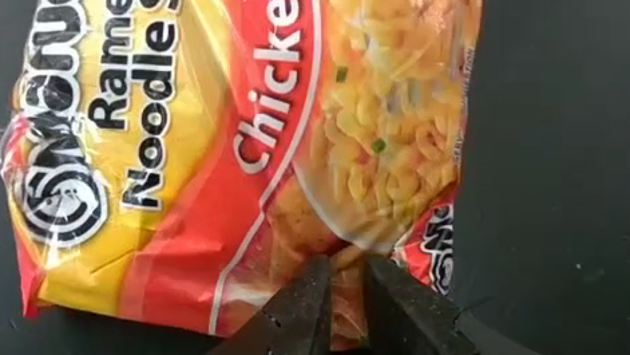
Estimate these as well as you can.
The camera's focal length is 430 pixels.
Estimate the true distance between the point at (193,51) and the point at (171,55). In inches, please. 0.2 inches
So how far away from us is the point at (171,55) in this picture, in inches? 3.7 inches
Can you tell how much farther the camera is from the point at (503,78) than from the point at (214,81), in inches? 1.7 inches
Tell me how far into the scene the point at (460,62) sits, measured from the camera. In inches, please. 3.9 inches
